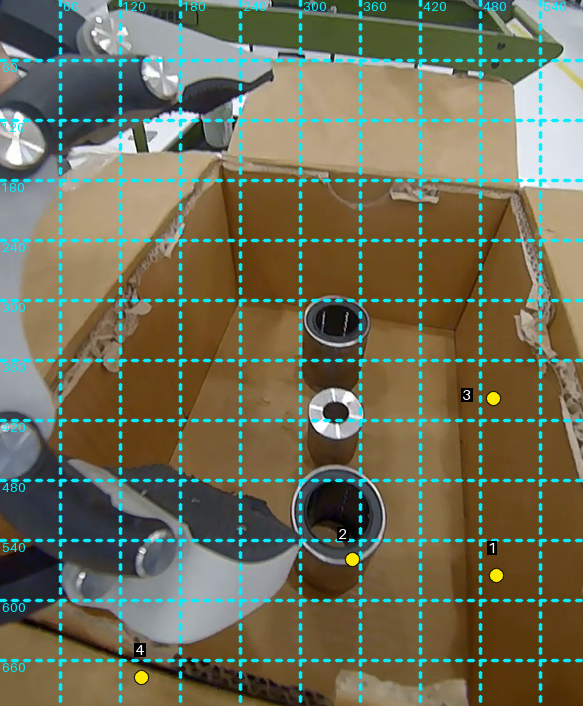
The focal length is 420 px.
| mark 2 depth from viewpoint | 0.216 m. |
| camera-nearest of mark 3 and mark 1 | Mark 1. |
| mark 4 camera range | 0.120 m. |
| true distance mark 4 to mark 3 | 0.236 m. |
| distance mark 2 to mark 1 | 0.081 m. |
